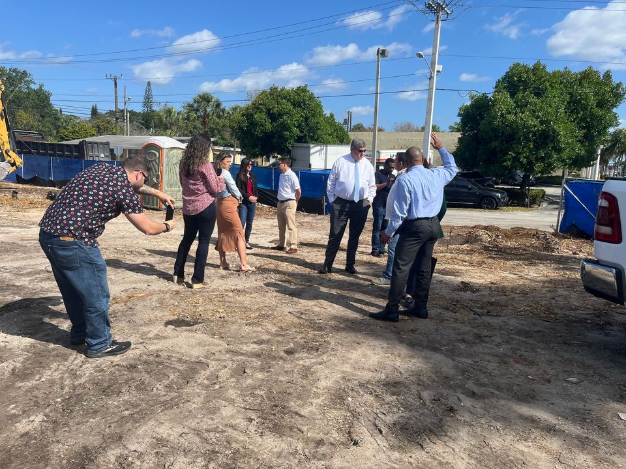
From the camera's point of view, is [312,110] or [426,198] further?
[312,110]

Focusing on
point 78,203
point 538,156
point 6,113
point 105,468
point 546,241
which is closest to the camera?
point 105,468

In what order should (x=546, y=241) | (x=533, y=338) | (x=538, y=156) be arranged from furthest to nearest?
(x=538, y=156), (x=546, y=241), (x=533, y=338)

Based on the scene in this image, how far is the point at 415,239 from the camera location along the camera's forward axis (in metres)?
4.66

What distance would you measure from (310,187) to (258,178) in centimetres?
285

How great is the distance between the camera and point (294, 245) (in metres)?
8.52

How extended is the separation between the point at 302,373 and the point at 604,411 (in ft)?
6.85

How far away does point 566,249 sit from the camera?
9617mm

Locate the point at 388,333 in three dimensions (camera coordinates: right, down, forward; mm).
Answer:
(715, 945, 4520)

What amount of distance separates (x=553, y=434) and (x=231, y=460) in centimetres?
194

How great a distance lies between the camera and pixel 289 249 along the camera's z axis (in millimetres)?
8500

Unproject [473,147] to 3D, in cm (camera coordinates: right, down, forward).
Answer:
(854, -465, 2539)

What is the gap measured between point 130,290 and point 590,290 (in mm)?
4736

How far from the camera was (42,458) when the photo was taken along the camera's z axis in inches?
98.8

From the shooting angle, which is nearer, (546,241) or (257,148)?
(546,241)

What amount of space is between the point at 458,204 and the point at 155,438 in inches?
804

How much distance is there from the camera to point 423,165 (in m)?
5.23

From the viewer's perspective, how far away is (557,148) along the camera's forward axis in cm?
2258

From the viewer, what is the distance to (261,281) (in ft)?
20.7

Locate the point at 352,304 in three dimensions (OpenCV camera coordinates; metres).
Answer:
(0.45, 0.80, 5.43)

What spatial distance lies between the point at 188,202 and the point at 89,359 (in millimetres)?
2345

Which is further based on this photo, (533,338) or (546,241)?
(546,241)

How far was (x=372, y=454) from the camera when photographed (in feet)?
8.70
